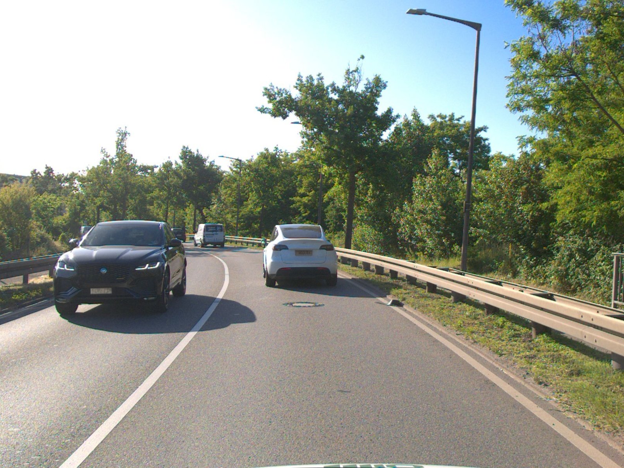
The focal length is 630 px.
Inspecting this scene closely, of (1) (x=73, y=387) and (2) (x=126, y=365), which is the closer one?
(1) (x=73, y=387)

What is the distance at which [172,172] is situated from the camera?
2882 inches

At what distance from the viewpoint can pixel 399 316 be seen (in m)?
11.1

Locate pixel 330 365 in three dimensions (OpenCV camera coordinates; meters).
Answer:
(0.21, 1.41, 7.09)

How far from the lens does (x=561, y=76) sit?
12957 millimetres

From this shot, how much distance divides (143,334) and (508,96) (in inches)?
326

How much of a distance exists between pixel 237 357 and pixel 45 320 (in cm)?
480

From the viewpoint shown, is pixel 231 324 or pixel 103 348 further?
pixel 231 324

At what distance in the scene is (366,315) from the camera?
36.6 ft

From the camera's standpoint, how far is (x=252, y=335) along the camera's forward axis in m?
9.23

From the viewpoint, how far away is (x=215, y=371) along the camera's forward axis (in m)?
6.93

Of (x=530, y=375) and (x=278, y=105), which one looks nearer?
(x=530, y=375)

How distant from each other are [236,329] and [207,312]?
77.4 inches

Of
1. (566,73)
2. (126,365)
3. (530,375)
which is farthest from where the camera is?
(566,73)

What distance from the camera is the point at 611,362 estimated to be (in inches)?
240

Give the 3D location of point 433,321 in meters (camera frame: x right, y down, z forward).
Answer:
(1.99, 1.37, 10.21)

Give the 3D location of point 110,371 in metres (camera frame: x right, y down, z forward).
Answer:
(-2.18, 1.42, 6.93)

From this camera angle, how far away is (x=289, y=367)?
7.01 meters

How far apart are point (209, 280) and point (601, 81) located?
11657 millimetres

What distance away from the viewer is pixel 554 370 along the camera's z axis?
247 inches

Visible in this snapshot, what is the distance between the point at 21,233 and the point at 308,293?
1614 cm

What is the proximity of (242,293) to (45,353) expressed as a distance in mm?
7246

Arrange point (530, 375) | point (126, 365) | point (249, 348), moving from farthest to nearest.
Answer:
1. point (249, 348)
2. point (126, 365)
3. point (530, 375)
